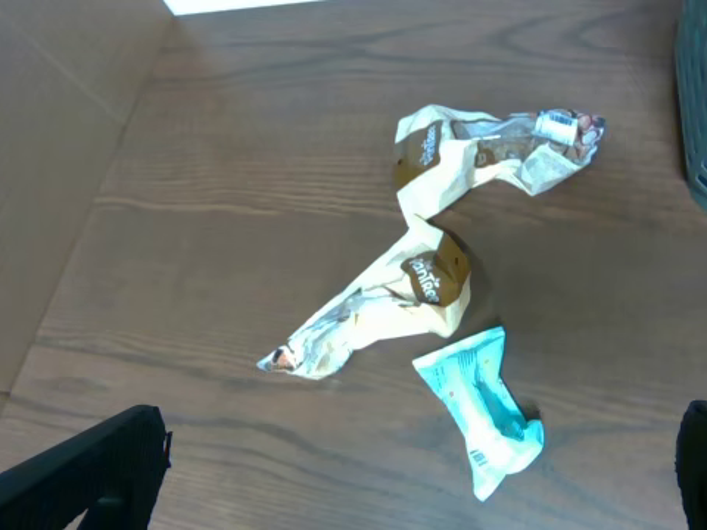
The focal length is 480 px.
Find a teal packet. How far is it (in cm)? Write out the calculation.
Position in the image: (485, 412)
Opposite edges: (455, 341), (517, 472)
Span in pixels = √((517 − 455)² + (472 − 341)²) = 145 px
Real span ≈ 11.5 cm
Distance from the camera = focal length × real span ÷ span in pixels = 480 × 11.5 ÷ 145 = 38.1 cm
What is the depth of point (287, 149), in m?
0.595
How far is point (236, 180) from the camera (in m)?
0.597
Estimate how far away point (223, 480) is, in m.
0.459
